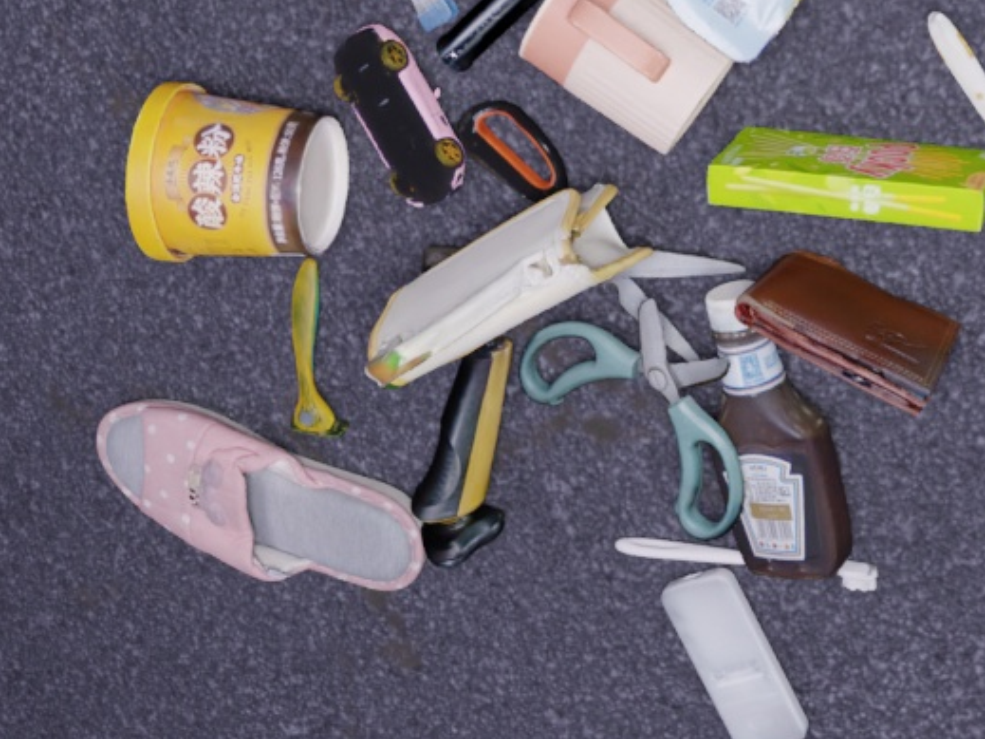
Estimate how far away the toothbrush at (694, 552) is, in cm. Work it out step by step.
Opposite edges: (617, 539), (878, 579)
Physical size across the view ~ 17.6 cm
Apparent size = sqrt((878 - 617)**2 + (579 - 539)**2) = 264 px
Focal length ~ 1740 px
Depth = focal length * physical size / apparent size = 1740 * 17.6 / 264 = 116.0 cm
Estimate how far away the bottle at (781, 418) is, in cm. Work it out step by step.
Opposite edges: (747, 280), (791, 579)
Physical size across the view ~ 19.0 cm
Apparent size = sqrt((791 - 747)**2 + (579 - 280)**2) = 302 px
Depth = focal length * physical size / apparent size = 1740 * 19.0 / 302 = 109.5 cm
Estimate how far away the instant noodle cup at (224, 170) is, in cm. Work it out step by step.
Opposite edges: (125, 170), (349, 170)
Physical size across the view ~ 14.8 cm
Apparent size = 349 - 125 = 224 px
Depth = focal length * physical size / apparent size = 1740 * 14.8 / 224 = 115.0 cm
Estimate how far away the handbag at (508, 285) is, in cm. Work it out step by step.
Opposite edges: (367, 371), (616, 238)
Physical size across the view ~ 16.9 cm
Apparent size = sqrt((616 - 367)**2 + (371 - 238)**2) = 282 px
Depth = focal length * physical size / apparent size = 1740 * 16.9 / 282 = 104.3 cm
